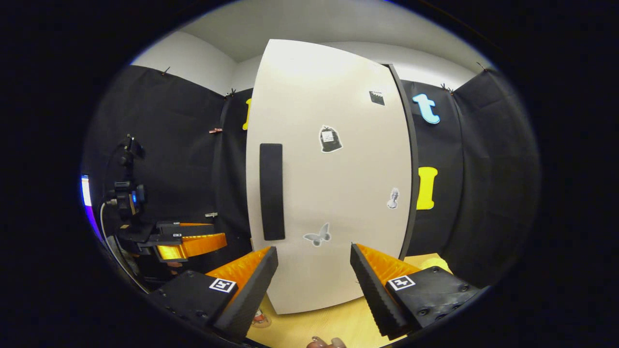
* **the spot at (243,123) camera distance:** 946 millimeters
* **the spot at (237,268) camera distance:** 93 millimeters
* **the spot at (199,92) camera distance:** 824 millimeters
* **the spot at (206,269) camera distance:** 735 millimeters
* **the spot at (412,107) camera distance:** 736 millimeters
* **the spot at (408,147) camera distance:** 297 millimeters
